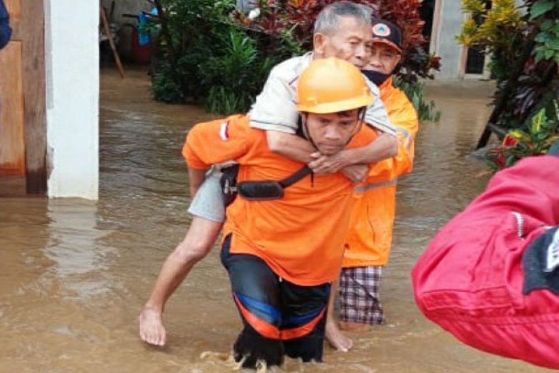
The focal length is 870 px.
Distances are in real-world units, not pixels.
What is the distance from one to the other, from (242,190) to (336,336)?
99 cm

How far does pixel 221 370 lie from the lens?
3.66 meters

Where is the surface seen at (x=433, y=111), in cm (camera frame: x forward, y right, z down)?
(1216, 216, -105)

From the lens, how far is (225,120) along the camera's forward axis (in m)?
3.46

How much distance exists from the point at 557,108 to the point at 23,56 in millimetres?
3703

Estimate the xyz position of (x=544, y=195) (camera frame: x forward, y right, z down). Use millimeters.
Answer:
(1319, 403, 14)

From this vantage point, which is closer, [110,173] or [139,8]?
[110,173]

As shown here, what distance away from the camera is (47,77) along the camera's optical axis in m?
5.82

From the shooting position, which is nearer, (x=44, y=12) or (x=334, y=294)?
(x=334, y=294)

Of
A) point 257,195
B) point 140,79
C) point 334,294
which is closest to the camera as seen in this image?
point 257,195

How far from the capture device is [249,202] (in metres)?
3.41

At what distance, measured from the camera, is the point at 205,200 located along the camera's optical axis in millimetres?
3684

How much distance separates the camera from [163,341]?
3820 mm

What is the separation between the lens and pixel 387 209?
418 cm

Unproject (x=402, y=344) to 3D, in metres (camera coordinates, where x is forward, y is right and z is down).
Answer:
(4.12, 0.58, 0.75)

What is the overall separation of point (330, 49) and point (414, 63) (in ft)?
18.5

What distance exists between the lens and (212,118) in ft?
35.1

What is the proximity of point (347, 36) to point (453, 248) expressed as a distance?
7.41 ft

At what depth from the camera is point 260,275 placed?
11.1 feet

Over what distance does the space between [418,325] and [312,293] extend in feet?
3.42

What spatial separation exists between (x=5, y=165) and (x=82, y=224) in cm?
77

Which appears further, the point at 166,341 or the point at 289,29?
the point at 289,29

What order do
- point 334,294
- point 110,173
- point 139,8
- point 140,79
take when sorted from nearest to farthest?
point 334,294, point 110,173, point 140,79, point 139,8
